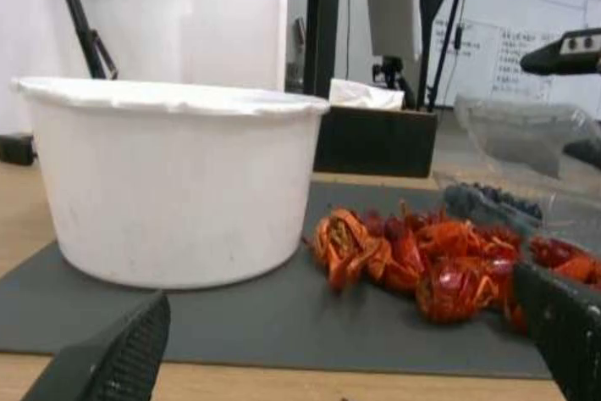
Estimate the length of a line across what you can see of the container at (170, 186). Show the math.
Actual size ≈ 17.9 cm
Edge pixels: (43, 177), (307, 196)
Apparent size = √((307 - 43)² + (196 - 177)²) = 265 px
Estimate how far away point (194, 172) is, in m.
0.240
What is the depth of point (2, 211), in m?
0.386
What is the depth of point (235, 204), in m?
0.258
